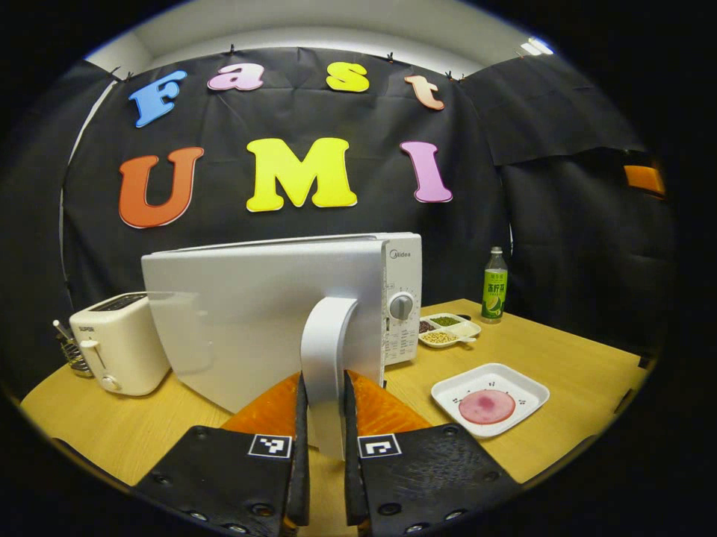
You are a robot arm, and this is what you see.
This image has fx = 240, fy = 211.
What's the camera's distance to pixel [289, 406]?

~0.093 m

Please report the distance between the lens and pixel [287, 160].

~0.653 m

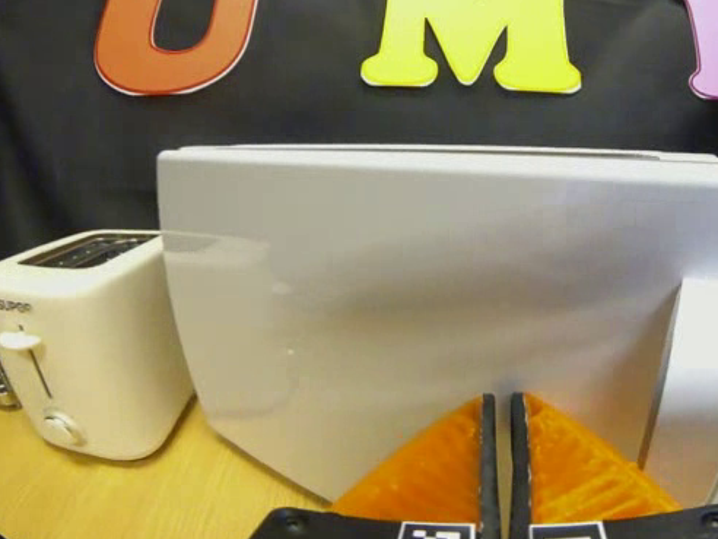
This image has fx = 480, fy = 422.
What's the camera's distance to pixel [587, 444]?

~0.108 m

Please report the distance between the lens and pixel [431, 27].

~0.601 m

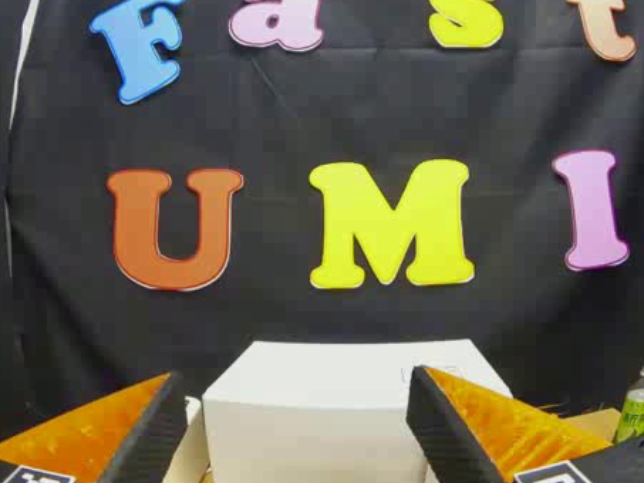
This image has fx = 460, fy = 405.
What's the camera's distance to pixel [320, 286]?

~0.934 m

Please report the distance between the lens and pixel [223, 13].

~0.932 m

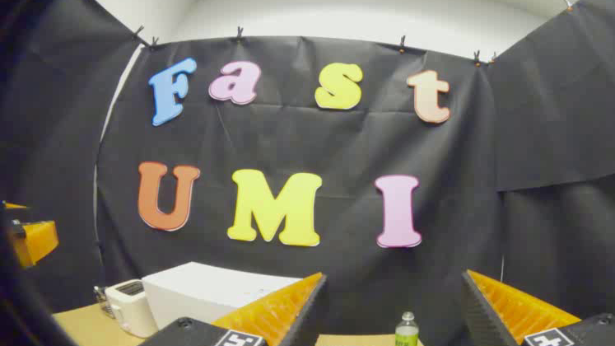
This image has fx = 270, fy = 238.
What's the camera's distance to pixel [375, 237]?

~0.886 m

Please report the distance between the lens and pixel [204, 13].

~1.604 m

